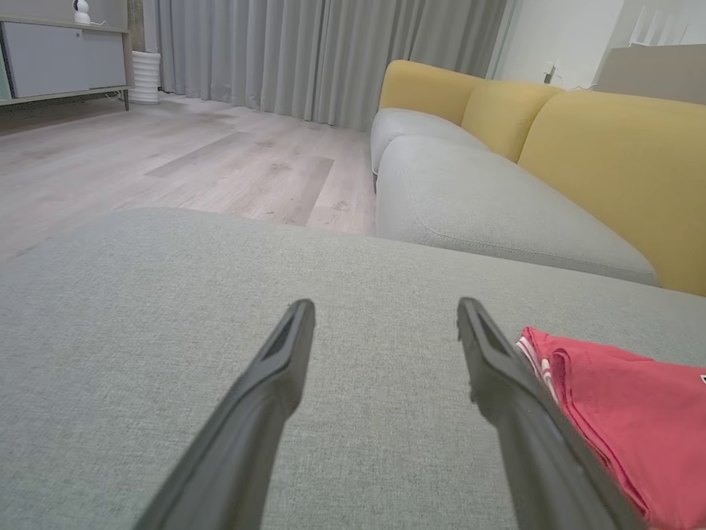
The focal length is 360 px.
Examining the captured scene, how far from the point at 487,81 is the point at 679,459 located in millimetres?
2660

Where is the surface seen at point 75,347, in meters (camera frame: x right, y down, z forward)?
(-0.190, 0.057, 0.253)

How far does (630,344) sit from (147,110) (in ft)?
10.677

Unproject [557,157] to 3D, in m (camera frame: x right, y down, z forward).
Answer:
(0.752, -0.397, 1.270)

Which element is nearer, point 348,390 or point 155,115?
point 348,390

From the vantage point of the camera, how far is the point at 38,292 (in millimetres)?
305

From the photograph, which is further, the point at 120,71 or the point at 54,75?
the point at 120,71

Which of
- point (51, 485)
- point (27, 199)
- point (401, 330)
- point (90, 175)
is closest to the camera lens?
point (51, 485)

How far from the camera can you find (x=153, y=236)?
1.351 feet

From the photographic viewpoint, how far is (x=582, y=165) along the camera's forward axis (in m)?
1.102

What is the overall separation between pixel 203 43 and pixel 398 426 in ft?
13.404

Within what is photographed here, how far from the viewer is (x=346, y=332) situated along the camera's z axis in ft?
0.970

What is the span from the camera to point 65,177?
1.454m

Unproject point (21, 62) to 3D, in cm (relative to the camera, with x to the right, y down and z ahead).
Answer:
(-155.3, -94.8, 174.9)

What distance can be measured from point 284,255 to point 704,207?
0.838m

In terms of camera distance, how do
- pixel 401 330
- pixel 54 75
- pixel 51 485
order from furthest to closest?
pixel 54 75 → pixel 401 330 → pixel 51 485

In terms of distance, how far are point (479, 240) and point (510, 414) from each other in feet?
2.048

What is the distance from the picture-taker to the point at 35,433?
20.0 cm

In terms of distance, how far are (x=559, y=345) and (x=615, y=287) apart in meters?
0.287

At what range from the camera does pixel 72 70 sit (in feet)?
6.760

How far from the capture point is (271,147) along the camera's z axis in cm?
239.3

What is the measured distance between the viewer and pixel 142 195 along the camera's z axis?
140.6cm

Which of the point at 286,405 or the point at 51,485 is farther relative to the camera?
the point at 51,485
